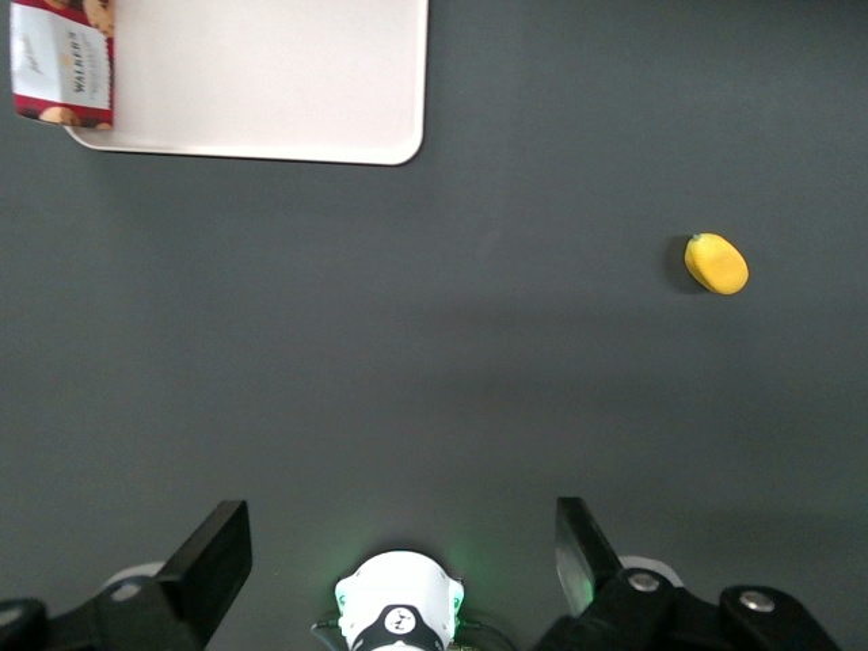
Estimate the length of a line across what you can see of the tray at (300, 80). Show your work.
True size ≈ 31.0 cm
Opposite edges: (115, 69), (423, 83)
Size in the image = sqrt((423 - 115)^2 + (83 - 69)^2) = 308 px
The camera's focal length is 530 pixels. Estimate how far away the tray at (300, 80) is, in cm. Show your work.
Distance = focal length * true size / size in the image = 530 * 31.0 / 308 = 53.3 cm
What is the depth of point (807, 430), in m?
0.683
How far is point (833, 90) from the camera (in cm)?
56.0
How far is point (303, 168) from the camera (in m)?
0.564
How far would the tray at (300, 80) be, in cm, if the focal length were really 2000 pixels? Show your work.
Distance = focal length * true size / size in the image = 2000 * 31.0 / 308 = 201.3 cm
